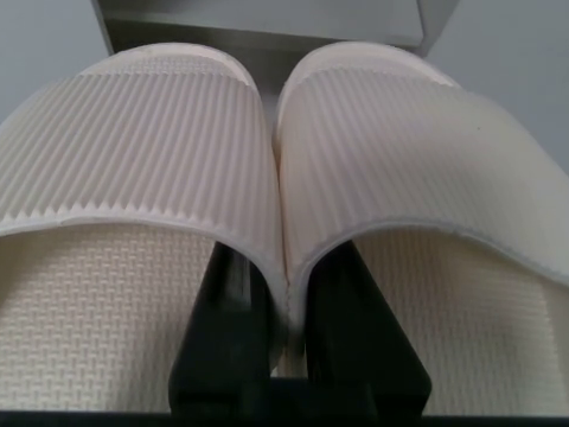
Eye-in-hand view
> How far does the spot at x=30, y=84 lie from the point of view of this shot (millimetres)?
about 300mm
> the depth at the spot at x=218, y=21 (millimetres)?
about 250mm
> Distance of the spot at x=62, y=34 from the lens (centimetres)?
about 26.1cm
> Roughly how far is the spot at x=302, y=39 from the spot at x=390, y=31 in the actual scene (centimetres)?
about 5.8cm
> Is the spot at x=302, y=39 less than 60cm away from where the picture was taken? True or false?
true
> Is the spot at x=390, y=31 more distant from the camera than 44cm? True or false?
false
